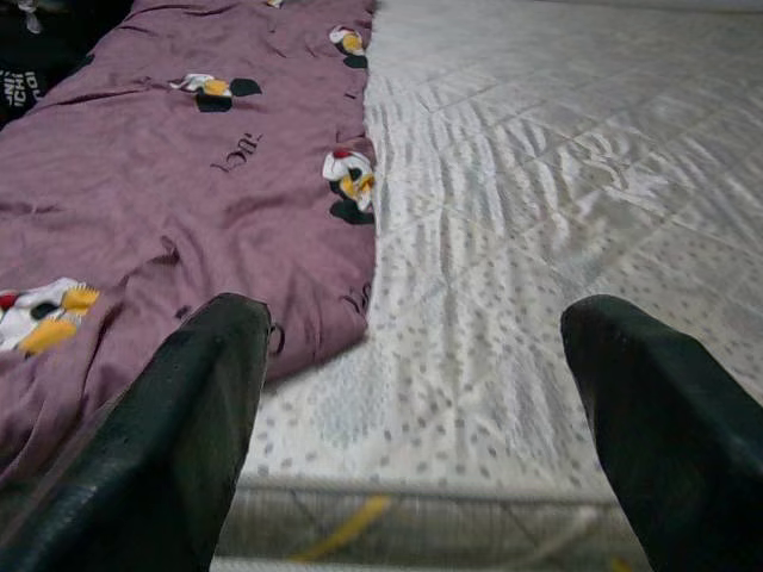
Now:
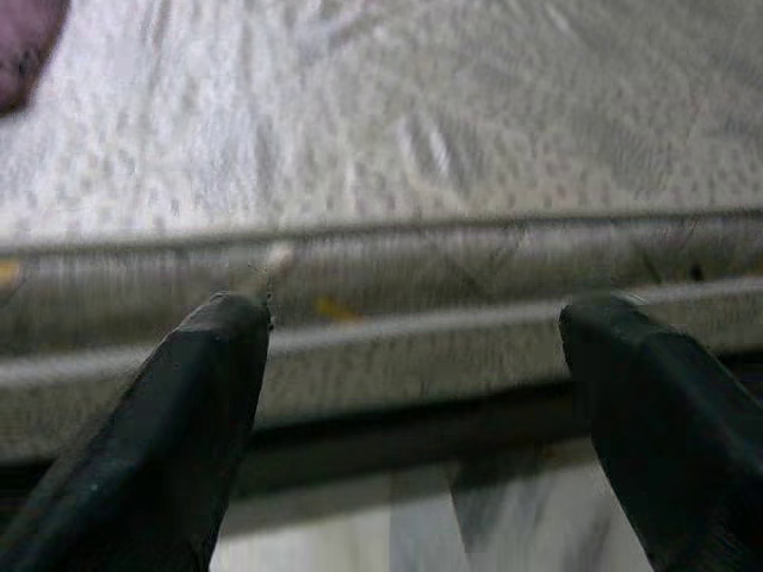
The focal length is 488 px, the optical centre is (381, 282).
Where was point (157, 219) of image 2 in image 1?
[482, 466]
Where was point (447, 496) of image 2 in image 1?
out of view
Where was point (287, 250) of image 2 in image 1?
[592, 515]
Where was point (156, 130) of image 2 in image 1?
[462, 369]
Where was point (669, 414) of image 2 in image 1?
on the gripper
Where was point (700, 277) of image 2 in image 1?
out of view
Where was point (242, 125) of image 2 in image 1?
[530, 367]
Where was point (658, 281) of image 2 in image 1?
out of view
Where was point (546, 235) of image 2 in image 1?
out of view
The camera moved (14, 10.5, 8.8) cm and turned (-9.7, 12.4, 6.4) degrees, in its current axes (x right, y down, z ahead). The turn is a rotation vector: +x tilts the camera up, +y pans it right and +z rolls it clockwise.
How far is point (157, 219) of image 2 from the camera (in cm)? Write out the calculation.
Match in image 1: (482, 466)
Lens distortion: small
Corrected for the turn = (482, 466) rotated by (9.7, -12.4, -6.4) degrees = (387, 368)
Shift in x = 387 - 157 = 230 px
Pixels from centre = 387 - 381 = 6 px
Depth = (focal length × move right - pixels from centre × move ahead) / shift = (488 × 14 - 6 × 8.8) / 230 = (6832 - 52.8) / 230 = 6779.2 / 230 = 29.5 cm
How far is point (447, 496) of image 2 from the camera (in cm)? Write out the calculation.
Match in image 1: out of view, so can't triangulate
Depth ≈ 63.9 cm
